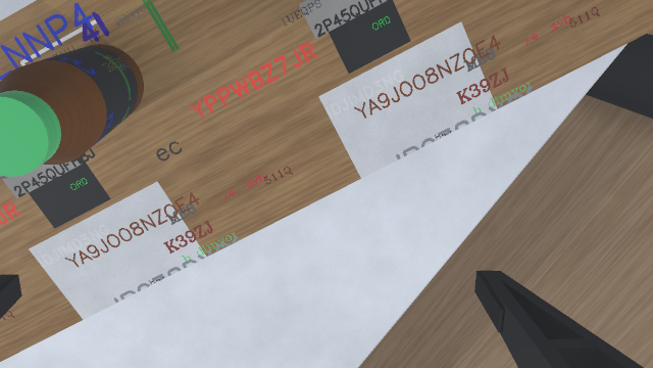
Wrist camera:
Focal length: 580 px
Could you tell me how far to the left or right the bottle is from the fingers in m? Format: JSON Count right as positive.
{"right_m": -0.085}

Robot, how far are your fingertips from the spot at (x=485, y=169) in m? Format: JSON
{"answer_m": 0.278}

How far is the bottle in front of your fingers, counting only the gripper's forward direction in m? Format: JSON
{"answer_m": 0.133}

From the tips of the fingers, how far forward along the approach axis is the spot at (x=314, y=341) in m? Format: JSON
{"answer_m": 0.243}

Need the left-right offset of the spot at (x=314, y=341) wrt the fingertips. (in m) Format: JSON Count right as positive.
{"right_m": 0.016}

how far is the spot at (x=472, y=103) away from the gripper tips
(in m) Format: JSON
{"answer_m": 0.267}

